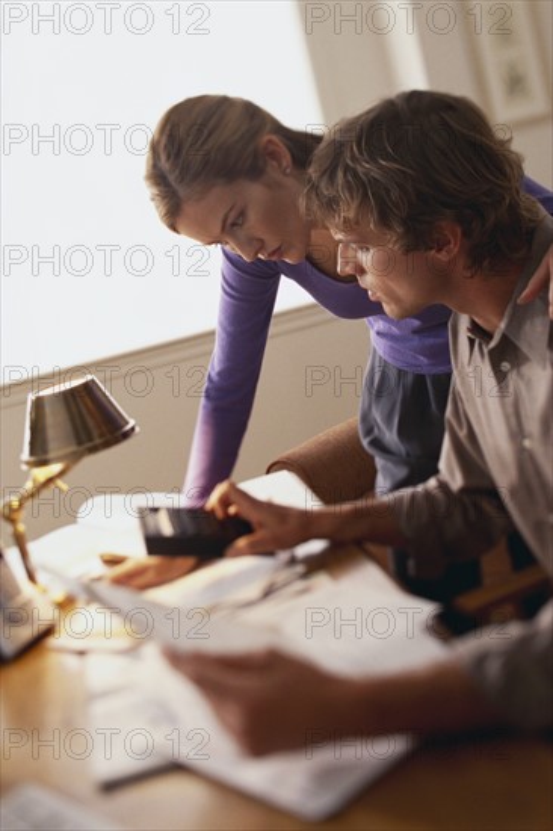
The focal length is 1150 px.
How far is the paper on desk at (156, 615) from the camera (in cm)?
134.6
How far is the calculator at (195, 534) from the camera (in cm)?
173.9
